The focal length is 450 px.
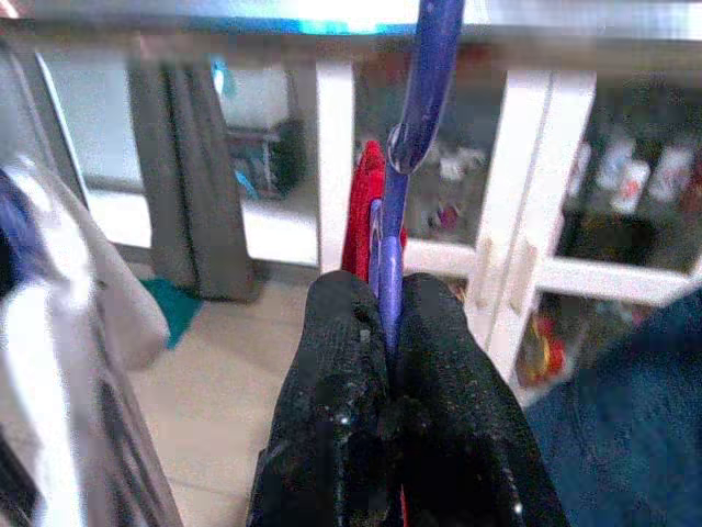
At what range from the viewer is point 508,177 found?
673mm

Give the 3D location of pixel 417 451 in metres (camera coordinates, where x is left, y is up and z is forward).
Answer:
(-0.009, -0.026, 0.061)

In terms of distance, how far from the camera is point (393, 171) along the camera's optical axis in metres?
0.077

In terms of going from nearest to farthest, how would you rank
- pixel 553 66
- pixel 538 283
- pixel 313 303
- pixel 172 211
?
1. pixel 313 303
2. pixel 553 66
3. pixel 538 283
4. pixel 172 211

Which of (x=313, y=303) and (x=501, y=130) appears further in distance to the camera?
(x=501, y=130)

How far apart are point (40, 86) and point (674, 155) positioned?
5.126ft

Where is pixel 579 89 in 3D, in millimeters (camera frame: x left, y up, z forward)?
(-301, 221, 586)

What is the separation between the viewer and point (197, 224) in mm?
1028

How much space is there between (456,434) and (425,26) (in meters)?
0.055

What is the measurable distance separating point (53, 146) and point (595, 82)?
1.492 meters

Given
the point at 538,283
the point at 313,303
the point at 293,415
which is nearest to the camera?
the point at 293,415

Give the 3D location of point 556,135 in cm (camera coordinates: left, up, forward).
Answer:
(-29.1, 17.2, 63.0)

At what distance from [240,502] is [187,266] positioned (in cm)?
54.8

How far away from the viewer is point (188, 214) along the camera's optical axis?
1016 millimetres

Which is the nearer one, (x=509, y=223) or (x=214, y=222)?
(x=509, y=223)

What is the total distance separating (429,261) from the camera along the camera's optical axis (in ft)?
2.472

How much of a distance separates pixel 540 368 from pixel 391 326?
0.940 meters

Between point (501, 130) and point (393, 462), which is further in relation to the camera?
point (501, 130)

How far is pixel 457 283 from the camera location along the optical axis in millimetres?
787

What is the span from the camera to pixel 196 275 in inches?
44.23

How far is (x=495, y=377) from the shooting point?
0.215ft

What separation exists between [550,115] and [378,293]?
62.9 cm

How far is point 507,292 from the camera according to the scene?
0.769 m
